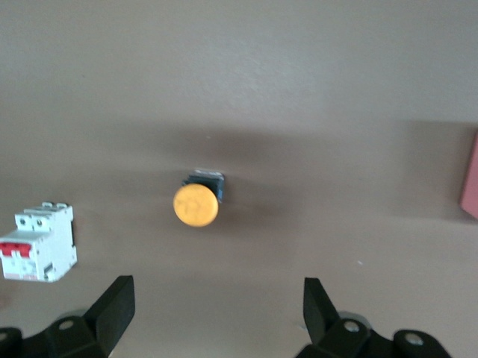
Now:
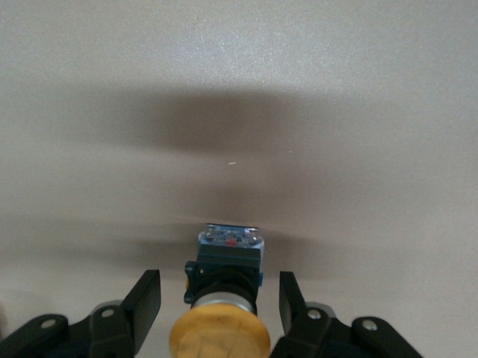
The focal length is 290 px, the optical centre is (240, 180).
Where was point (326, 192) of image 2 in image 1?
[255, 153]
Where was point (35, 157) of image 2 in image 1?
[104, 131]
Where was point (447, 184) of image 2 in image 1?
[319, 150]
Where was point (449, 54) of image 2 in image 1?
[312, 83]
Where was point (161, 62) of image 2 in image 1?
[172, 84]
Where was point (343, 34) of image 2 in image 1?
[259, 73]
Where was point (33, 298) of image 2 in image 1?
[94, 213]
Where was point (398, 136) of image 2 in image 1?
[291, 123]
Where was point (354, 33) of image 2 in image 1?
[265, 73]
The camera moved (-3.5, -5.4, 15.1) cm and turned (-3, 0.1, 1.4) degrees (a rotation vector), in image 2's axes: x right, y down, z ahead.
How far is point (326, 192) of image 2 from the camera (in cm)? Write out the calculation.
In image 1: (255, 153)
Lens distortion: small
Without the rotation = (255, 153) rotated by (3, -0.1, -1.4) degrees = (254, 137)
Parallax in x = 254 - 326 = -72 px
Pixels from centre = 254 - 240 = 14 px
Depth = (focal length * move right - pixels from centre * move ahead) / parallax = (290 * (-3.5) - 14 * 15.1) / (-72) = (-1015 - 211.4) / (-72) = -1226.4 / (-72) = 17.0 cm
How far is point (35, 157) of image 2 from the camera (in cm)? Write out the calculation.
In image 1: (104, 131)
Lens distortion: small
Without the rotation = (104, 131) rotated by (3, -0.1, -1.4) degrees = (101, 119)
Parallax in x = 101 - 35 = 66 px
Pixels from centre = 101 - 240 = -139 px
Depth = (focal length * move right - pixels from centre * move ahead) / parallax = (290 * (-3.5) - (-139) * 15.1) / 66 = (-1015 - (-2098.9)) / 66 = 1083.9 / 66 = 16.4 cm
